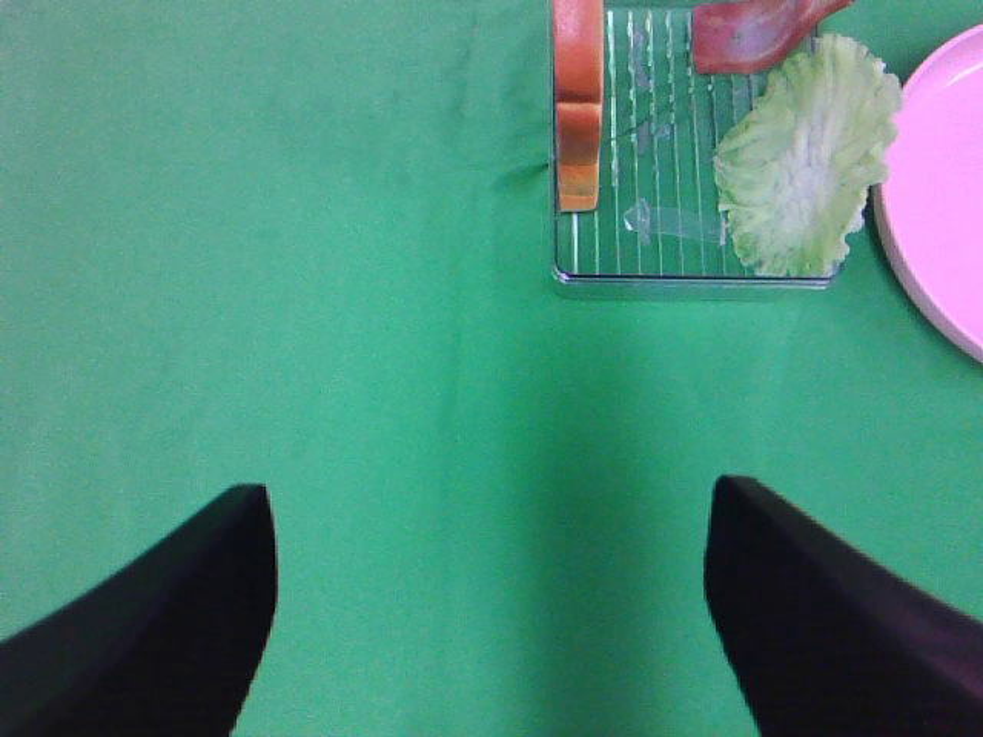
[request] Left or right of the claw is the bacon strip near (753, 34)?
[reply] Right.
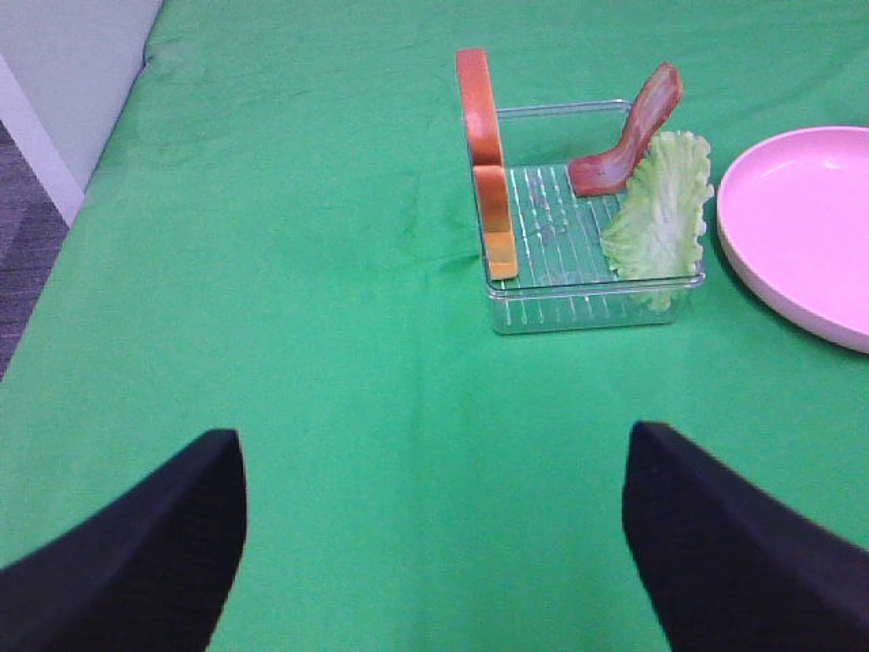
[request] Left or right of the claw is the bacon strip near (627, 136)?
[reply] Right.
